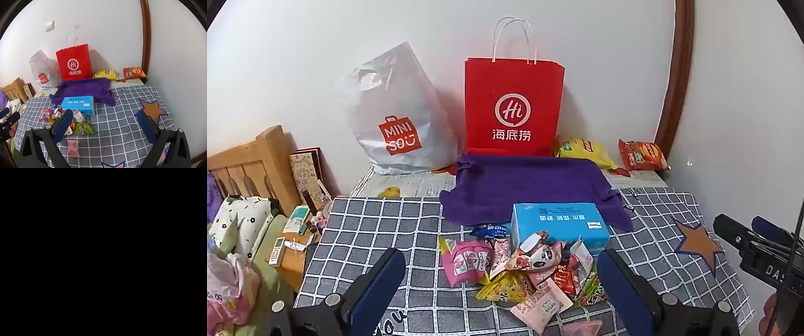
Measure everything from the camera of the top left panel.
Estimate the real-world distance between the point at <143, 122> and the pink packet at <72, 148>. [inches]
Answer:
Approximately 10.2in.
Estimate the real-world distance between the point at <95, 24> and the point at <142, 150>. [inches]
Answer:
Approximately 30.7in.
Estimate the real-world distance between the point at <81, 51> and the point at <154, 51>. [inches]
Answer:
Approximately 21.3in.
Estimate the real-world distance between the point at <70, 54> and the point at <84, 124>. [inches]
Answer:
Approximately 16.9in.
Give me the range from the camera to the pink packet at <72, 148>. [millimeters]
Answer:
Approximately 202mm.
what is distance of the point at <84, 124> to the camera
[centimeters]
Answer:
Approximately 27.0cm.
